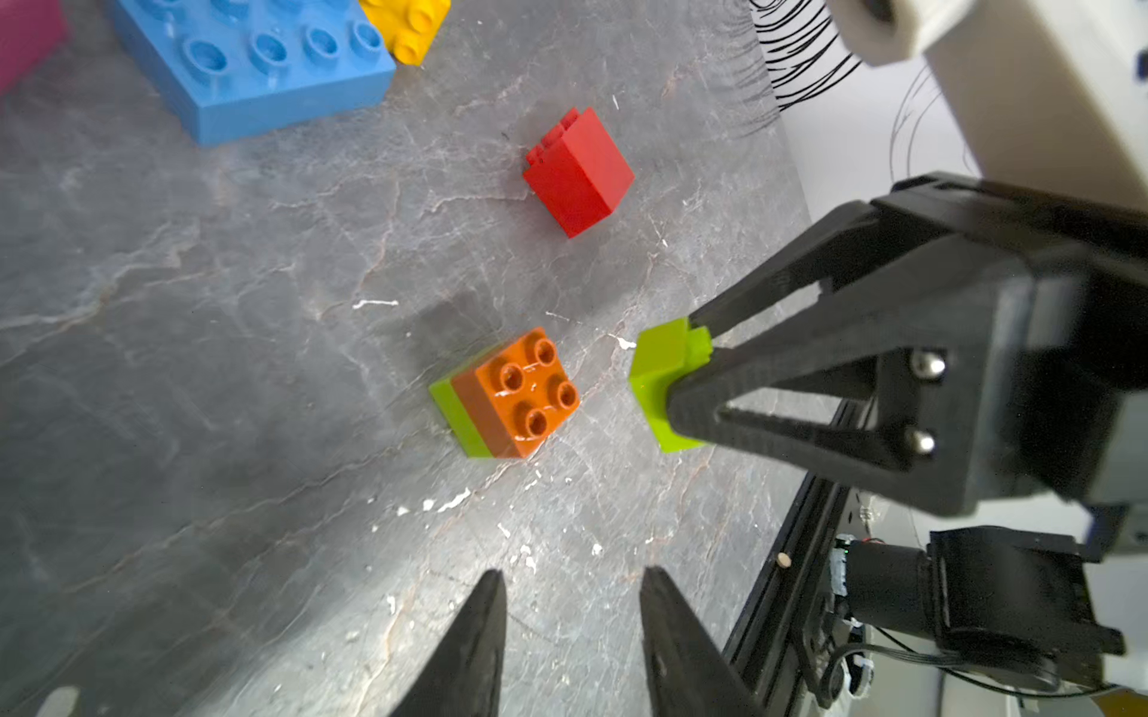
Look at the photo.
the red brick at (x=580, y=174) grip opening (m): 0.044
distance from camera to the lime brick at (x=658, y=378) (m): 0.130
distance camera to the red brick at (x=580, y=174) (m): 0.185
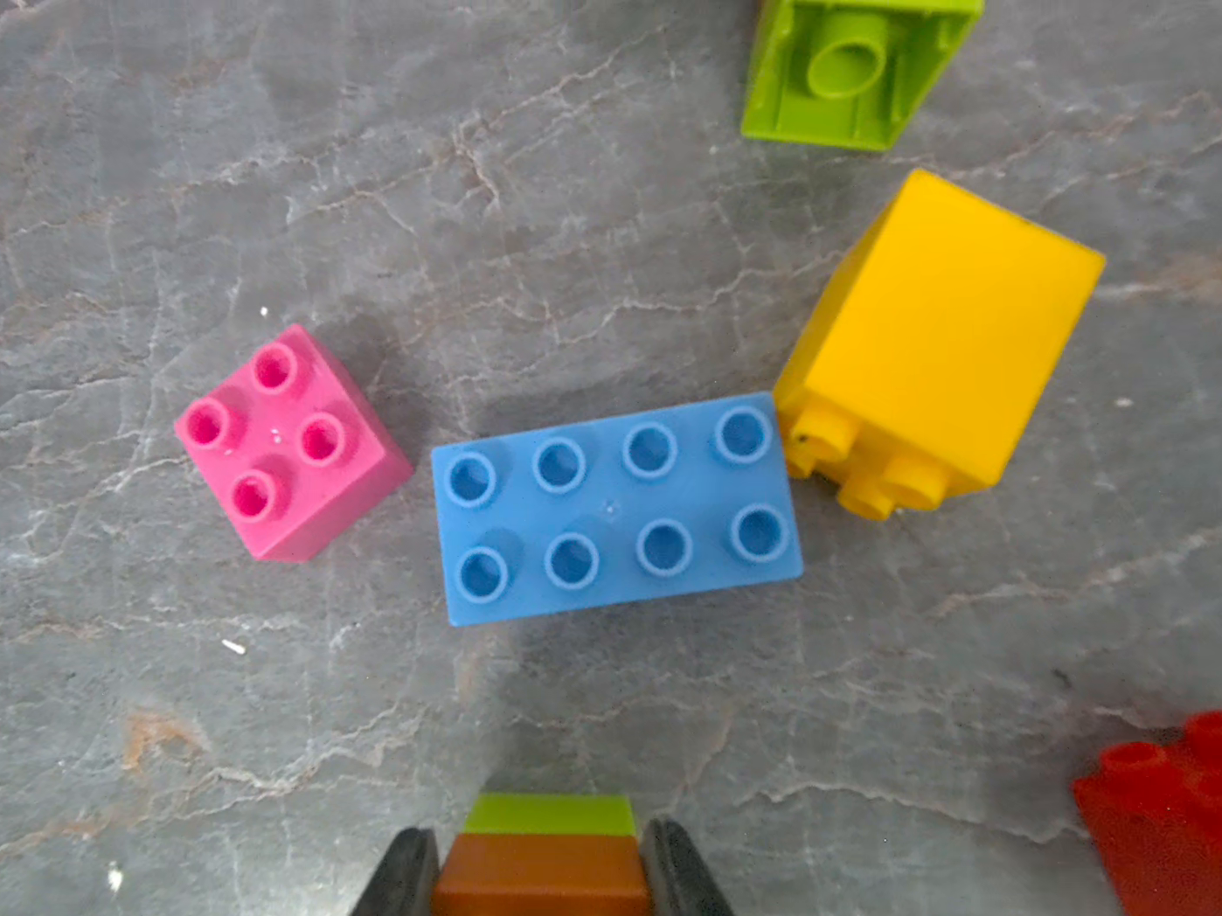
distance from camera to the lime brick at (x=551, y=814) (m): 0.110
distance camera to the orange lego brick at (x=537, y=908) (m): 0.081
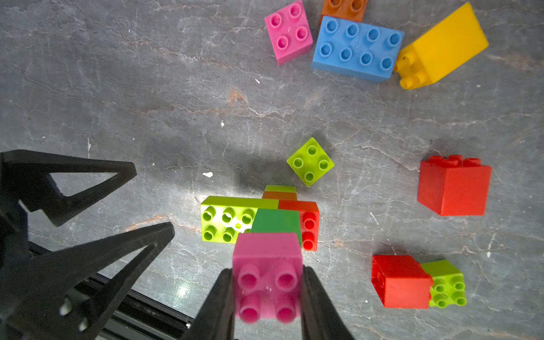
distance from camera to the table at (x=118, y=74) (m): 0.199
distance camera to the pink brick at (x=266, y=250) (m): 0.087
